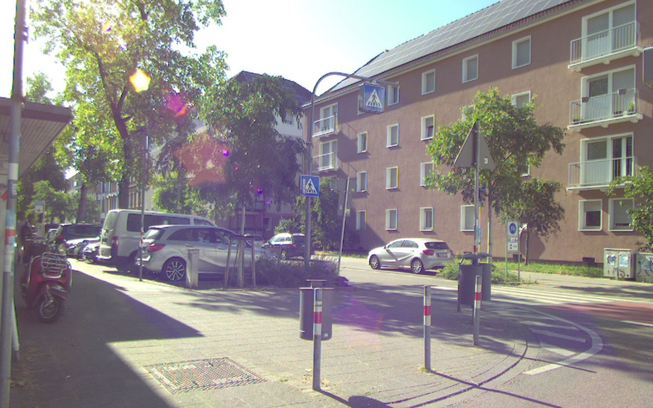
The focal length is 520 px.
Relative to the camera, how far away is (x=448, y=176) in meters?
20.0

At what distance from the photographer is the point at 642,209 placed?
776 inches

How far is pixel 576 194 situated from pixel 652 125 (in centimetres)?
418

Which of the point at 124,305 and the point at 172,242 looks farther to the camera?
the point at 172,242

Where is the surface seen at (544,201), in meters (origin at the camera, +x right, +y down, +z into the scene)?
(9.72, -0.07, 24.03)

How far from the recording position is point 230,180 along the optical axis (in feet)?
40.5

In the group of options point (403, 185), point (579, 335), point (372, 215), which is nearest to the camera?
point (579, 335)

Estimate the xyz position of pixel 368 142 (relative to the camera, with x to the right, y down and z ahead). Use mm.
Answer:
(2964, -4217, 38355)

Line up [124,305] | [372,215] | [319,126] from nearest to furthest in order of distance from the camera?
[124,305], [372,215], [319,126]

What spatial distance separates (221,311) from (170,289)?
2.91 meters

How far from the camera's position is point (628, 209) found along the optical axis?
67.6 ft

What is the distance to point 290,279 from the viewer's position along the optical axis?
45.2 feet

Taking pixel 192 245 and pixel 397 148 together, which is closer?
pixel 192 245

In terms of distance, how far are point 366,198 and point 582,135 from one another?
15.9m

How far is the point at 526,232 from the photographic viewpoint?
27529 mm

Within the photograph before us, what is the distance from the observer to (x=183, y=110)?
20.7 m

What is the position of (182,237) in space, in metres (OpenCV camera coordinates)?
(-3.99, 0.90, 14.24)

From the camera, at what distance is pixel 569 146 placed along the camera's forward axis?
85.1 feet

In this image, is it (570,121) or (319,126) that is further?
(319,126)

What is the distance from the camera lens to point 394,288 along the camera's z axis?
1367 centimetres

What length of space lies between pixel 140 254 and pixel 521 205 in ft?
56.9

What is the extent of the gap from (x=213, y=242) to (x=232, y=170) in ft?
7.96

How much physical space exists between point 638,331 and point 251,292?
6887mm
